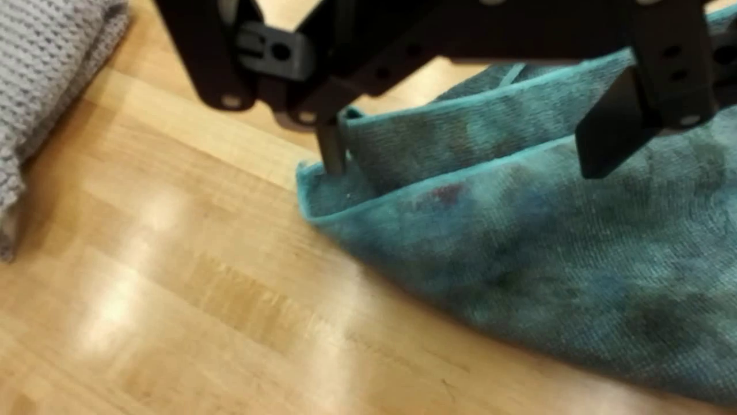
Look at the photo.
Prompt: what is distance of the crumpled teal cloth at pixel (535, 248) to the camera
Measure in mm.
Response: 178 mm.

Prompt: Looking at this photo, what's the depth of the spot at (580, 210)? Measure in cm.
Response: 17.7 cm.

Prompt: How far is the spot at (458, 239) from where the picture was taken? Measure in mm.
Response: 178 mm.

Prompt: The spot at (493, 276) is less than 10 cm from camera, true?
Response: No.

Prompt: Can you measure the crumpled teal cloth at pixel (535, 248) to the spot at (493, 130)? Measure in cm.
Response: 5.3 cm.

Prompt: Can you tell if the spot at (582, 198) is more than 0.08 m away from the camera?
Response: Yes.

